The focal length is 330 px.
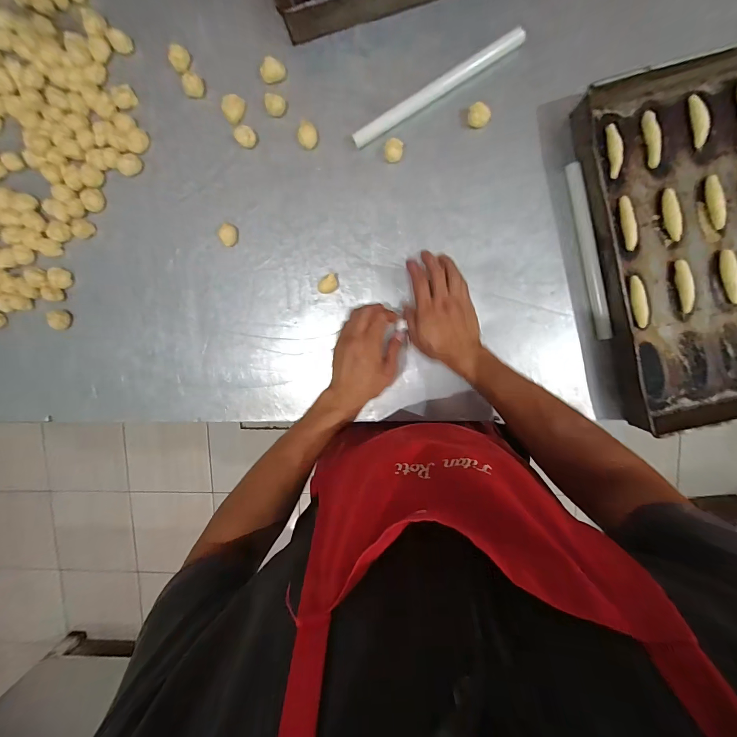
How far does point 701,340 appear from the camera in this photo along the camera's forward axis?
1.721 ft

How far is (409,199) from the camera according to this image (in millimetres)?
539

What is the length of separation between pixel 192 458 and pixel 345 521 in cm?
151.8

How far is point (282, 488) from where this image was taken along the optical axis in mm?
410

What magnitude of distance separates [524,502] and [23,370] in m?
0.84

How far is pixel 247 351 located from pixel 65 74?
0.53 meters

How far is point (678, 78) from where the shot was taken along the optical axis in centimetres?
48.6

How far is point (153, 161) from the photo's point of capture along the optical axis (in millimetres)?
557

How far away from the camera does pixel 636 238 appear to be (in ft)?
1.68

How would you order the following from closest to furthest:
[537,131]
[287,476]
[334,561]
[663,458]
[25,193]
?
[334,561] < [287,476] < [537,131] < [25,193] < [663,458]

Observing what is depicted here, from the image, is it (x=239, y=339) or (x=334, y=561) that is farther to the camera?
(x=239, y=339)

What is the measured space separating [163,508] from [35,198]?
4.652 ft

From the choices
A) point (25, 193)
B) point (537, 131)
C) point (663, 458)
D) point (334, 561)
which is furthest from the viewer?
point (663, 458)

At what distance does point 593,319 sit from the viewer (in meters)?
0.53

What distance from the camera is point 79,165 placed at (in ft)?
1.82

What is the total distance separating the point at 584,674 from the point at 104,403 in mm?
733

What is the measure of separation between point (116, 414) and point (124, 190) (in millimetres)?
388

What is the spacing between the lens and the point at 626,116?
0.50 meters

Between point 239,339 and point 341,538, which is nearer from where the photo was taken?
point 341,538

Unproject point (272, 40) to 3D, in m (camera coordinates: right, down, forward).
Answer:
(-0.151, -0.512, 0.523)

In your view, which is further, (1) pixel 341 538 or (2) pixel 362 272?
(2) pixel 362 272

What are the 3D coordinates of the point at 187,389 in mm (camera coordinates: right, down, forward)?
(-320, 38, 592)

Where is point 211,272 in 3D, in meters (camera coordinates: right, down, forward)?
(-0.266, -0.164, 0.568)
